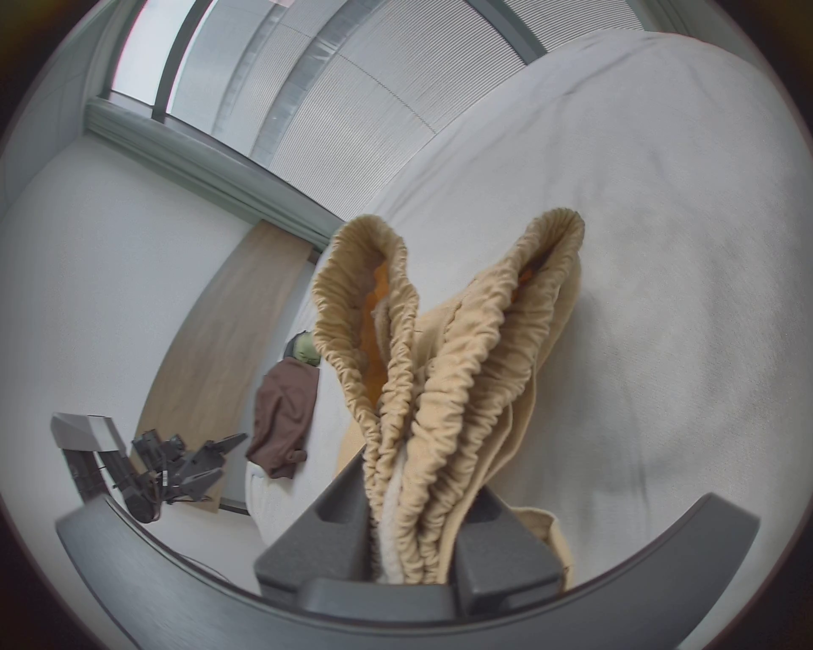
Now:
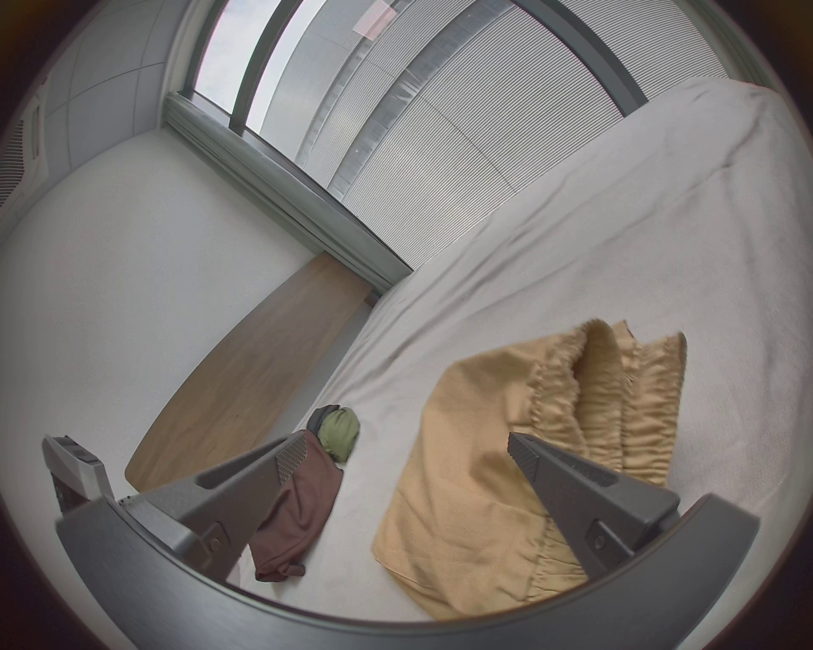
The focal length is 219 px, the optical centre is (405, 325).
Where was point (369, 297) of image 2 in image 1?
[311, 255]
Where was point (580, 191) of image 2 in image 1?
[469, 131]
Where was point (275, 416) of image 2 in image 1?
[251, 373]
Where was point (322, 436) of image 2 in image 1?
[297, 352]
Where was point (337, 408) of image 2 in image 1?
[305, 332]
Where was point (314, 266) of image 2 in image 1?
[255, 235]
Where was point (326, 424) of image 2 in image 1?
[299, 342]
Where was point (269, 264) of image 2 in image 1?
[212, 242]
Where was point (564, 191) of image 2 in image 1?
[460, 133]
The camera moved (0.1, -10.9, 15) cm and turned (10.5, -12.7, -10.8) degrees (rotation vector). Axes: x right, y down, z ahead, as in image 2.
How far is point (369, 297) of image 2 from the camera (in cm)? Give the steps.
In image 1: (311, 255)
Lens distortion: small
Without the rotation = (311, 255) rotated by (-10.5, 12.7, 10.8) degrees = (376, 290)
Parallax in x = 376 - 369 = 7 px, too small to triangulate
Depth by eye ~ 134.6 cm
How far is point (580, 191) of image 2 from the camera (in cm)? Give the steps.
In image 1: (469, 131)
Lens distortion: too large to triangulate
Depth by eye ~ 34.3 cm
